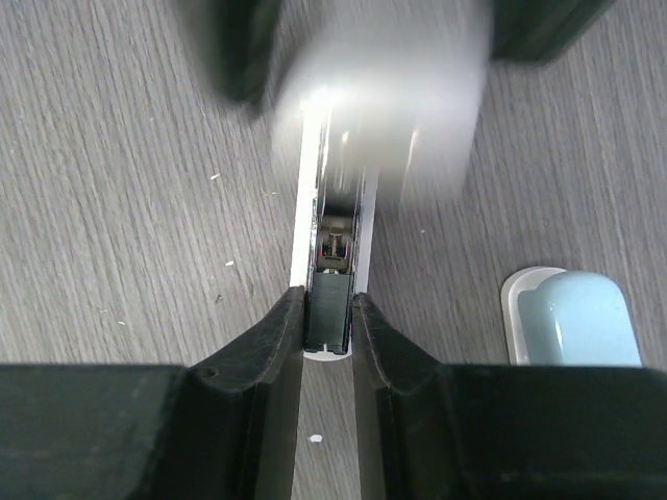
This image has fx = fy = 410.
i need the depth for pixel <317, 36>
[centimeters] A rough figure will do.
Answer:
16 centimeters
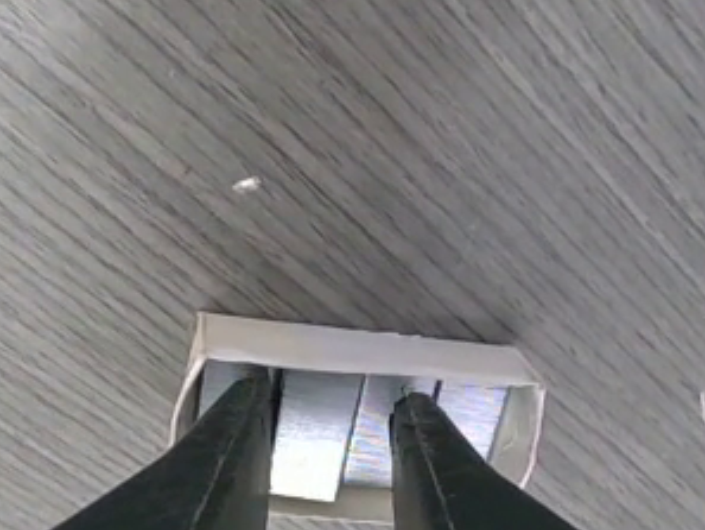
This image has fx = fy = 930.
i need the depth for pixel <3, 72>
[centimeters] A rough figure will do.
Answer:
13 centimeters
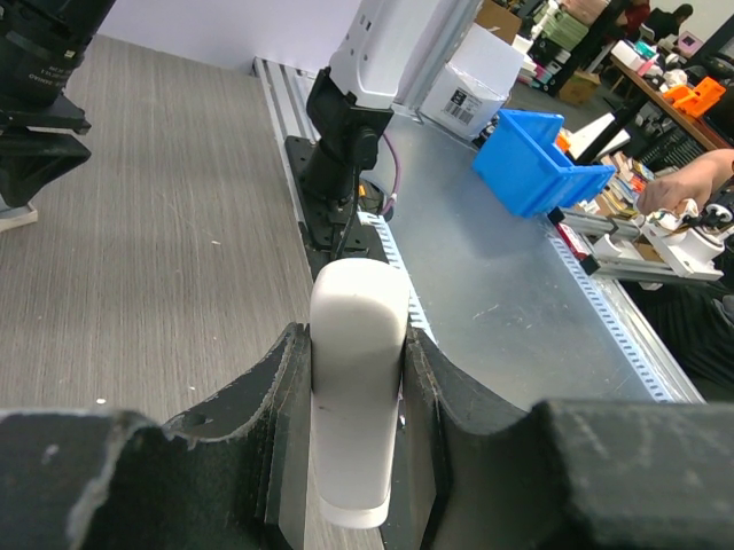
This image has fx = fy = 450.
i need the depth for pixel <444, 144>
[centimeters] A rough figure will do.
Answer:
83 centimeters
